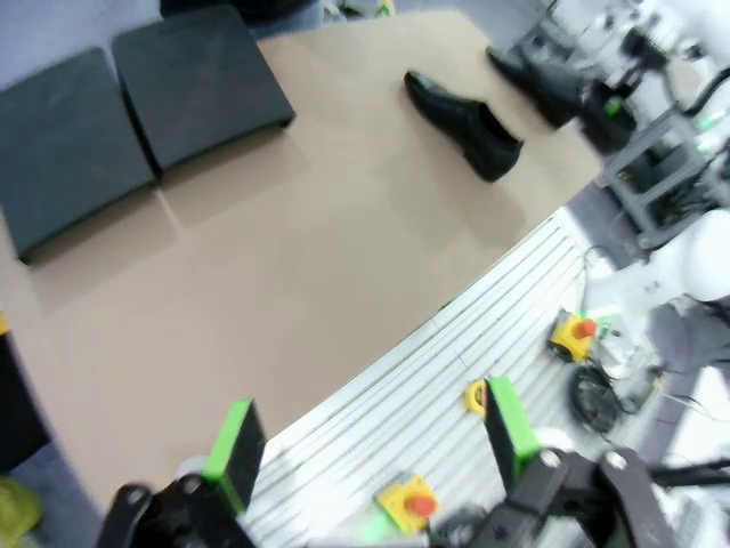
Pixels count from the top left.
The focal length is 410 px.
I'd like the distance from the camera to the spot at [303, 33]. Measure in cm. Its depth is about 72.2 centimeters.
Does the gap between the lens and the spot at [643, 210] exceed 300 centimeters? No
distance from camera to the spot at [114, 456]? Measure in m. I'd estimate 0.397 meters.
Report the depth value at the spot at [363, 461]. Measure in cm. I'd say 62.8 centimeters.
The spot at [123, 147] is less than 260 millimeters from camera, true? No
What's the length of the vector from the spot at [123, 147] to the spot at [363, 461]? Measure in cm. Roughly 58.2 centimeters.
